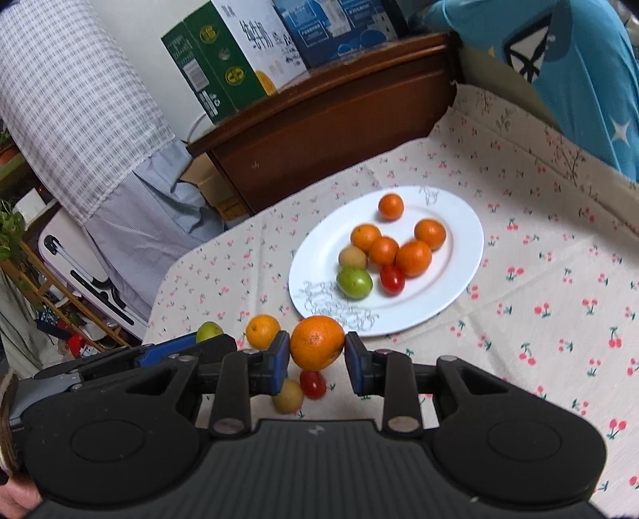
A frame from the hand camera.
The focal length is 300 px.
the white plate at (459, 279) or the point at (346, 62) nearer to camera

the white plate at (459, 279)

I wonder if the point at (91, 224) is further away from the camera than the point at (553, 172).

yes

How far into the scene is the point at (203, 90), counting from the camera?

approx. 39.9 centimetres

